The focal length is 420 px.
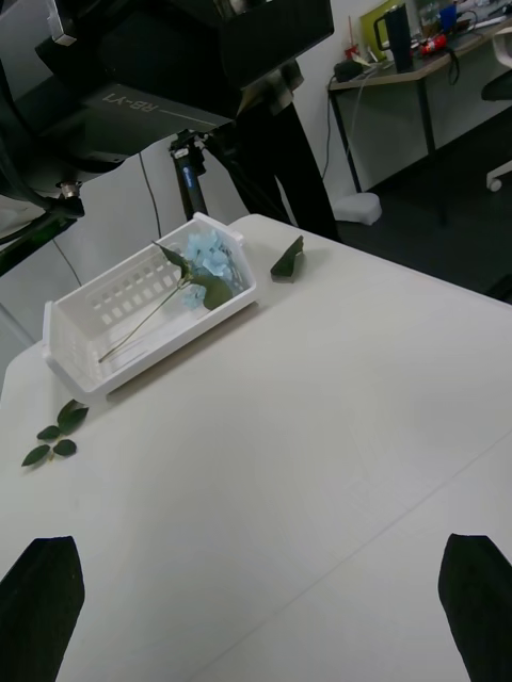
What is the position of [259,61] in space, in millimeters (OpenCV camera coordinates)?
(5, -145, 213)

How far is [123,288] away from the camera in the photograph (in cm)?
87.2

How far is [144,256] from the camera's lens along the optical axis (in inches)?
33.90

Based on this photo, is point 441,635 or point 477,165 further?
point 477,165

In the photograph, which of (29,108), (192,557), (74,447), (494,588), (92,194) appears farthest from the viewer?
(92,194)

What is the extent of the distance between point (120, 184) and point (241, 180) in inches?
41.08

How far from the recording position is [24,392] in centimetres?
84.9

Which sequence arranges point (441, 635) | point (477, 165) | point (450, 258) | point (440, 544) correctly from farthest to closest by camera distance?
point (477, 165) → point (450, 258) → point (440, 544) → point (441, 635)

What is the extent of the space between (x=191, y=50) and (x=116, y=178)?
2147 mm

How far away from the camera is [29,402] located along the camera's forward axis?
804 mm

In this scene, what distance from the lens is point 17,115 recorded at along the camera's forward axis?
198 mm

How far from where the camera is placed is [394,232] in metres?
2.228

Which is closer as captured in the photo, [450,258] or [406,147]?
[450,258]

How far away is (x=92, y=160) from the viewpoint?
0.240 meters

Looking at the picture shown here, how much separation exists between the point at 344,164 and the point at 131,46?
103.61 inches

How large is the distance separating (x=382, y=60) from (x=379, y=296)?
2027 mm

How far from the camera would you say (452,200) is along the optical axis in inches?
87.29

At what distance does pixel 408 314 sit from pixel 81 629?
1.664ft

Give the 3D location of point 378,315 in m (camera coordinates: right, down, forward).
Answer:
(0.175, -0.036, 0.576)

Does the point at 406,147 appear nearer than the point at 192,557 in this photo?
No

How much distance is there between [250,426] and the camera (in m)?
0.513

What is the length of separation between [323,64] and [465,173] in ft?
3.297

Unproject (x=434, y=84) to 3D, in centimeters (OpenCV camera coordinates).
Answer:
(108.9, -152.9, 245.5)
